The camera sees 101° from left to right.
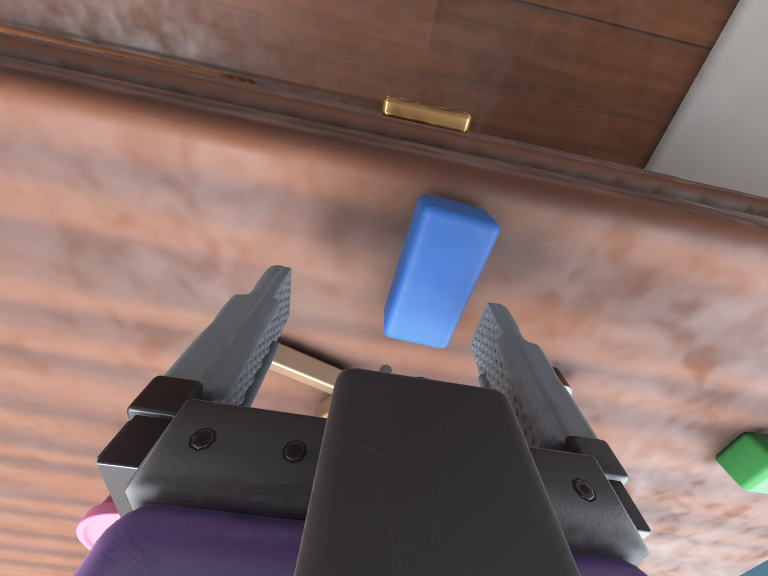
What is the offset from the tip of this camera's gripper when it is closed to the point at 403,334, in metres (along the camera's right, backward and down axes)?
(0.010, -0.021, 0.016)

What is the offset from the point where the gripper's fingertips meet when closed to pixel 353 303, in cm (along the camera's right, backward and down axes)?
(-2.1, -4.7, 0.0)

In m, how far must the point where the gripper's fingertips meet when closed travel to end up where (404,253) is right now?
0.032

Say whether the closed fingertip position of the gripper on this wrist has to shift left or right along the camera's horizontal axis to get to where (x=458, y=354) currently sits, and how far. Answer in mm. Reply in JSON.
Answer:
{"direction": "right", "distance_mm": 52}

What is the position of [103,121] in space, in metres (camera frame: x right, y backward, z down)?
(-0.139, -0.156, -0.082)

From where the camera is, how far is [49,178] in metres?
0.169

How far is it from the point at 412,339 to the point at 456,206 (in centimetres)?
7.7

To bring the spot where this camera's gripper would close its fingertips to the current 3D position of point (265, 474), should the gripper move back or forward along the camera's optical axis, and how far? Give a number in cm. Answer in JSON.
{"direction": "back", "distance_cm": 10.0}

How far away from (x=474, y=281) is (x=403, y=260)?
3.8 centimetres

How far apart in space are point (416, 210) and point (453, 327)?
0.067 metres

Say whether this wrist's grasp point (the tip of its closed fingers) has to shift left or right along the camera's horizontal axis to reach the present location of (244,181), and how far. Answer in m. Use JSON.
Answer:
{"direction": "left", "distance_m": 0.076}

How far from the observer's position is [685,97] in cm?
75.2

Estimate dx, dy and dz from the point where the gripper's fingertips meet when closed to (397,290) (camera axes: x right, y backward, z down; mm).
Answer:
(6, -10, -9)

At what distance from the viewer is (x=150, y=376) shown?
240 millimetres

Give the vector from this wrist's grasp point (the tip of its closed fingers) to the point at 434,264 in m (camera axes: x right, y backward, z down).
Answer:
(0.024, 0.001, -0.022)

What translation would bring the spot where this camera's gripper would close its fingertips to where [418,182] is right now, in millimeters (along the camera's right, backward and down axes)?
(17, -10, -66)

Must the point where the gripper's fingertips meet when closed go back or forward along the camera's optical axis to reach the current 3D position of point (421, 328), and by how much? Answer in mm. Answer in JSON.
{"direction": "forward", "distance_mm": 19}

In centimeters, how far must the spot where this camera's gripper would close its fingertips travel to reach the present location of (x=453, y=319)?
4.1

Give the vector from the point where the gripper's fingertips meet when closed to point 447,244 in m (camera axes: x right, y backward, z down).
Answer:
(0.029, 0.006, -0.031)

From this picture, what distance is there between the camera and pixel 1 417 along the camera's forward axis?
267mm
